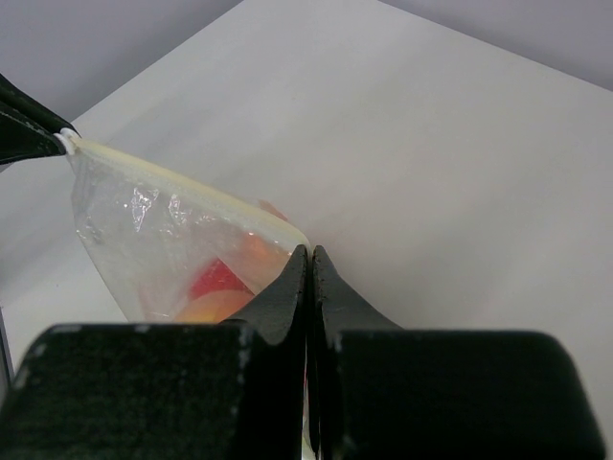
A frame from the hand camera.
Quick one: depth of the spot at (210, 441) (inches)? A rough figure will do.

1 inch.

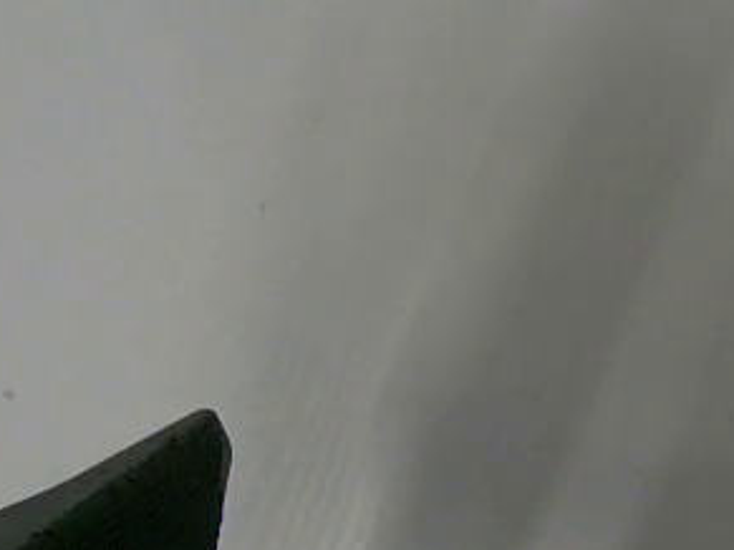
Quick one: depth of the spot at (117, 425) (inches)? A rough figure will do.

9 inches.

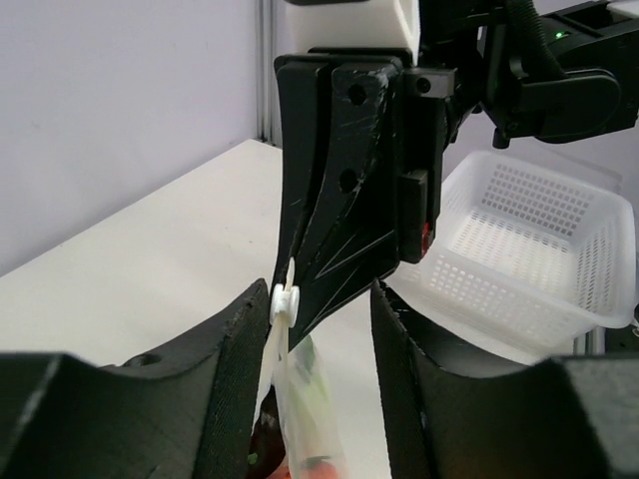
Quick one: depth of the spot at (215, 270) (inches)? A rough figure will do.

22 inches.

